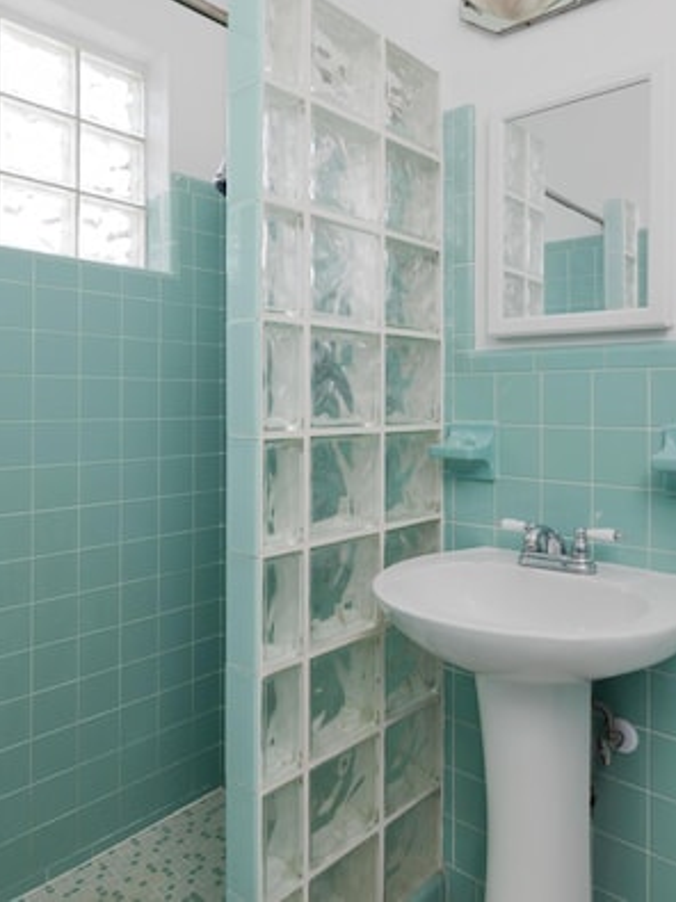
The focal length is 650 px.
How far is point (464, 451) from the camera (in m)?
1.494
